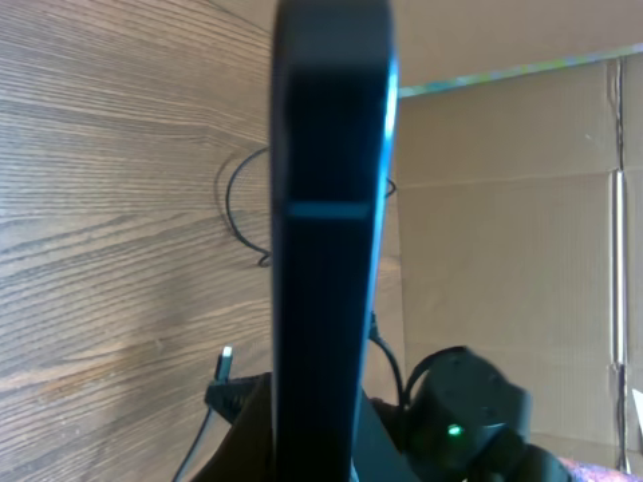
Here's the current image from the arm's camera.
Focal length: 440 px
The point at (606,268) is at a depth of thirty-five inches.
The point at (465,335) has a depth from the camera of forty inches.
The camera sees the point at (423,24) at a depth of twenty-six inches.
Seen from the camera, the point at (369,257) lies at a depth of two inches.
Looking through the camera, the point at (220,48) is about twenty-one inches away.
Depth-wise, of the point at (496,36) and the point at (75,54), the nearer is the point at (75,54).
